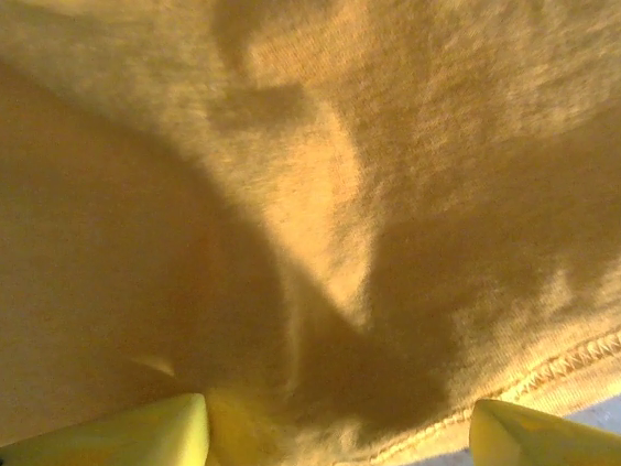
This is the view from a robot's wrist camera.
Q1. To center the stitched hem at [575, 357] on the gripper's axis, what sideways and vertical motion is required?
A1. Pointing the fingers straight at the stitched hem at [575, 357] calls for a shift of 54 millimetres right and 10 millimetres up.

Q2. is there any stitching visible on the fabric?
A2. yes

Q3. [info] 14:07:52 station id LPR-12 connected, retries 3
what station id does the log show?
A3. LPR-12

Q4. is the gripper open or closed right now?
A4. open, fingers apart

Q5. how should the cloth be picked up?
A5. pinch it gently near an edge

